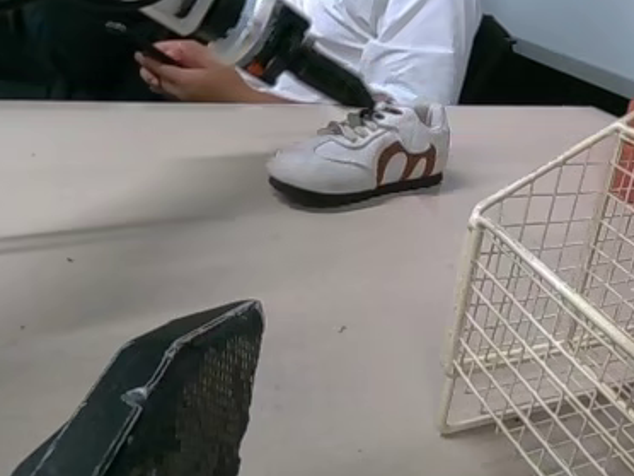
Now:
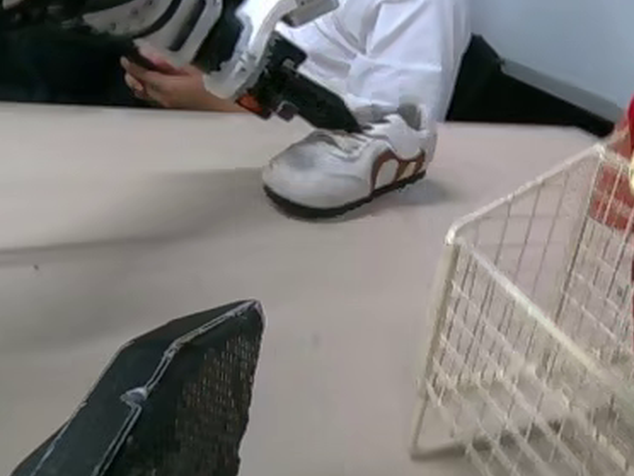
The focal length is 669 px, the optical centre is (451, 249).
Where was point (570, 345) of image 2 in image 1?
[598, 320]
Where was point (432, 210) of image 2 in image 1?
[449, 194]
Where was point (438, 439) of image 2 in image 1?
[469, 416]
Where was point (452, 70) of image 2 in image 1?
[464, 52]
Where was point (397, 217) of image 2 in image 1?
[416, 200]
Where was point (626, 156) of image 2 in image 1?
out of view
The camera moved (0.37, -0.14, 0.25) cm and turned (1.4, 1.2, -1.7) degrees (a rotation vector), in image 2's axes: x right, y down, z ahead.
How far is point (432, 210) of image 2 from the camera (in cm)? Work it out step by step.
In image 1: (449, 194)
Lens distortion: small
Without the rotation = (449, 194) rotated by (-1.4, -1.2, 1.7) degrees = (436, 210)
Disparity in x = 436 − 432 = 4 px, too small to triangulate
Depth by eye ≈ 52.4 cm
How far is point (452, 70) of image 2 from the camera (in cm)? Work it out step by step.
In image 1: (464, 52)
Lens distortion: small
Without the rotation = (464, 52) rotated by (-1.4, -1.2, 1.7) degrees = (456, 70)
Disparity in x = 456 − 452 = 4 px, too small to triangulate
Depth by eye ≈ 88.6 cm
